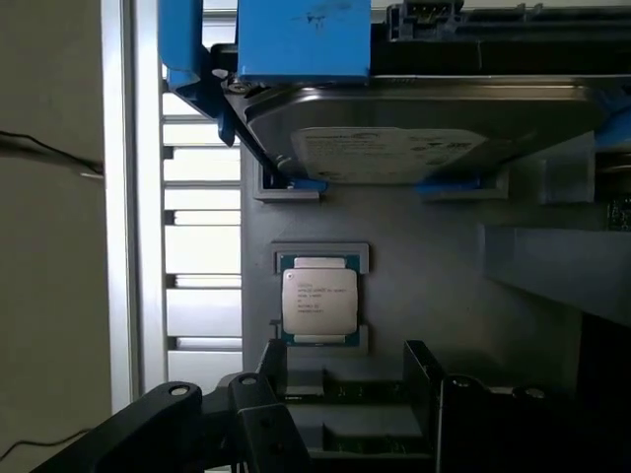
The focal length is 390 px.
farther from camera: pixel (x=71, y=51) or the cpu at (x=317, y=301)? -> pixel (x=71, y=51)
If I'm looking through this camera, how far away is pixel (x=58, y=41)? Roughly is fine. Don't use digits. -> thirty-nine inches
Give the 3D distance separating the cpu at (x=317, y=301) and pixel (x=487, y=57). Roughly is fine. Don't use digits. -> six inches
